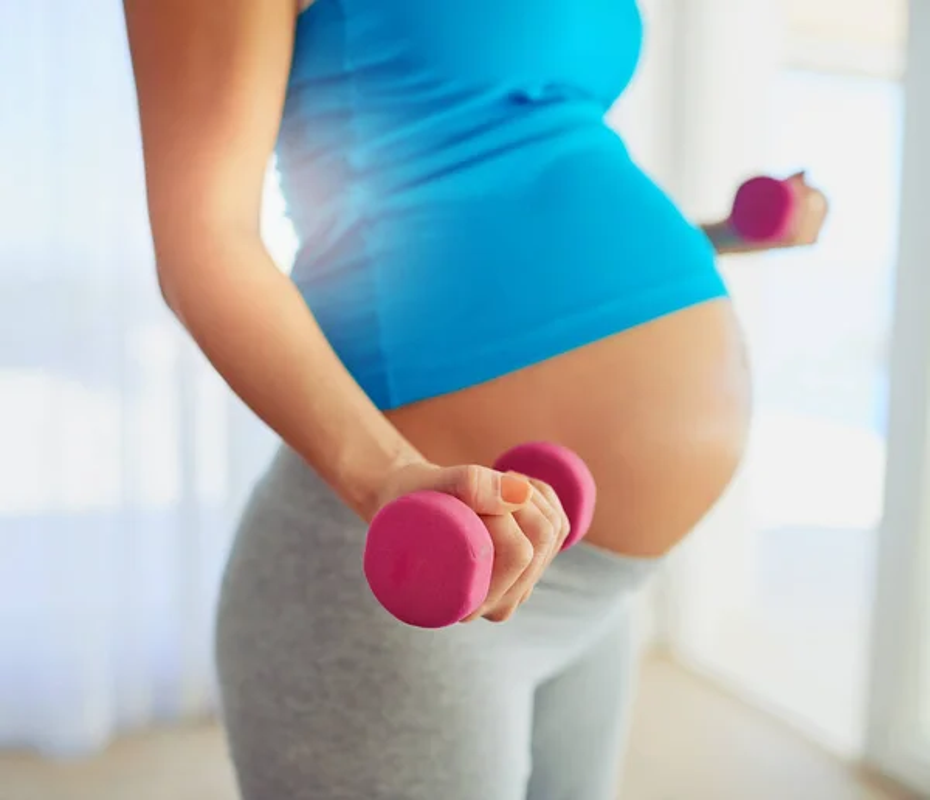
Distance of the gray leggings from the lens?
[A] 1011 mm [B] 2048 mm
[A]
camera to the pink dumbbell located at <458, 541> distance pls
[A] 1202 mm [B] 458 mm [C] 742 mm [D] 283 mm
[C]
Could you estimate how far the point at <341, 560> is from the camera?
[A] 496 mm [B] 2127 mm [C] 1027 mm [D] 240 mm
[C]
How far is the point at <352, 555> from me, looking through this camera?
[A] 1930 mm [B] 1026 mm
[B]
